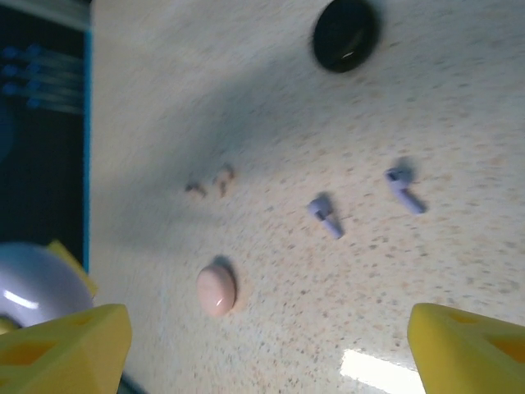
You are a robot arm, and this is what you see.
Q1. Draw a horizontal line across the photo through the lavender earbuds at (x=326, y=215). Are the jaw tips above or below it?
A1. below

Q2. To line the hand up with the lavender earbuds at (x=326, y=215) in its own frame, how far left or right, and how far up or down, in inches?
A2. 1.7 inches right, 1.5 inches down

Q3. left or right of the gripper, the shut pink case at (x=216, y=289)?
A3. left

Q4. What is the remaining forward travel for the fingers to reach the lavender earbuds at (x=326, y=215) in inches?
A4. ~5.1 inches

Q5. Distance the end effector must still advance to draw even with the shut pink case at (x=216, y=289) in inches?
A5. ~6.5 inches

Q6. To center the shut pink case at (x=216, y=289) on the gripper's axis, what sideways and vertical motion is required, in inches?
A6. 1.8 inches left, 5.4 inches down

